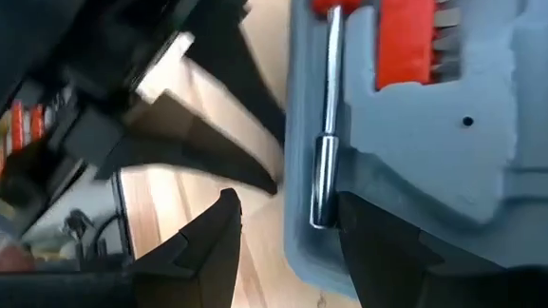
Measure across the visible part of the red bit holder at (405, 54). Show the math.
Actual size ≈ 1.6 cm
Opposite edges: (379, 34), (433, 37)
Size in pixels = √((433 − 379)² + (37 − 34)²) = 54 px
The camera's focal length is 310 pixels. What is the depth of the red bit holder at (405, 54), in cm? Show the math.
Distance = focal length × actual size ÷ size in pixels = 310 × 1.6 ÷ 54 = 9.2 cm
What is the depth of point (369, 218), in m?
0.08
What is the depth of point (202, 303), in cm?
6.2
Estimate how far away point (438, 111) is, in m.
0.09
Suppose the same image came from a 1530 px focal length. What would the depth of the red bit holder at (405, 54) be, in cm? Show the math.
Distance = focal length × actual size ÷ size in pixels = 1530 × 1.6 ÷ 54 = 45.3 cm
